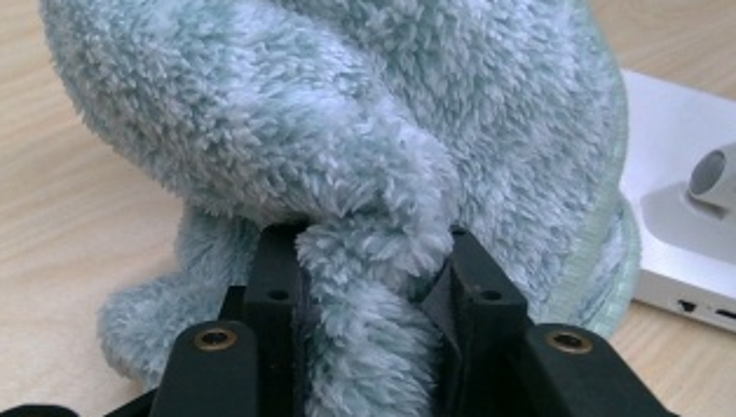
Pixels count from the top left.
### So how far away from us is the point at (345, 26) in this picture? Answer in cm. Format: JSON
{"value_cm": 8.7}

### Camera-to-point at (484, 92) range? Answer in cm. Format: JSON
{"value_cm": 8.9}

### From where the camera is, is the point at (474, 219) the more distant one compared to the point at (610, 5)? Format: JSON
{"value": false}

